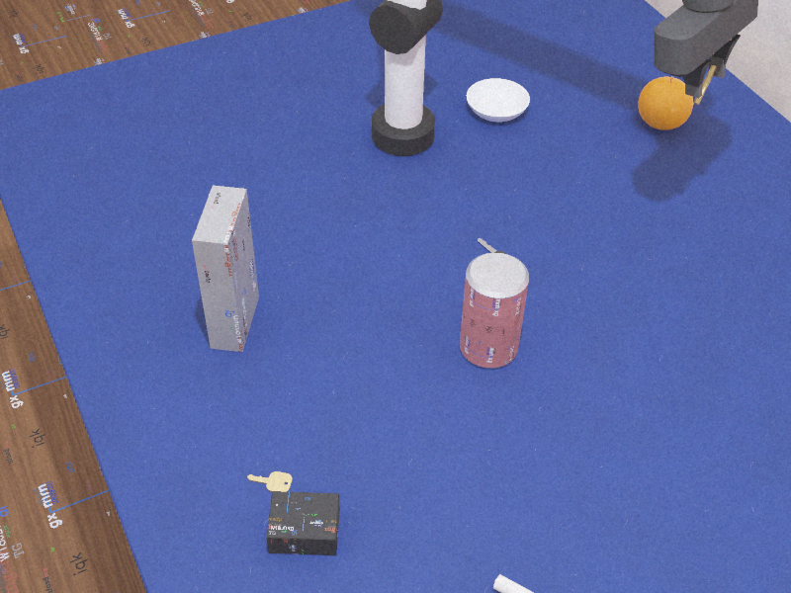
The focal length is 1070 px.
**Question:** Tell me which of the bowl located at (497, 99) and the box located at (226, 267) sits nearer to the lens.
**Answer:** box

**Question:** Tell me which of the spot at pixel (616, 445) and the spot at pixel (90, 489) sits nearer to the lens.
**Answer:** spot at pixel (616, 445)

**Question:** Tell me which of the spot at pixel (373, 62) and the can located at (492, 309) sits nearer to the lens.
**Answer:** can located at (492, 309)

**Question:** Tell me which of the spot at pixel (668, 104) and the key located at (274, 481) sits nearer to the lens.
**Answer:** key located at (274, 481)

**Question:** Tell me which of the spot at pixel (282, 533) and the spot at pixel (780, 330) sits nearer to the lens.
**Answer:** spot at pixel (282, 533)

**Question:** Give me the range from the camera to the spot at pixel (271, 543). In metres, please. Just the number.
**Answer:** 1.008

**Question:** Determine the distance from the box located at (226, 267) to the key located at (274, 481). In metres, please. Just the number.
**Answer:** 0.223

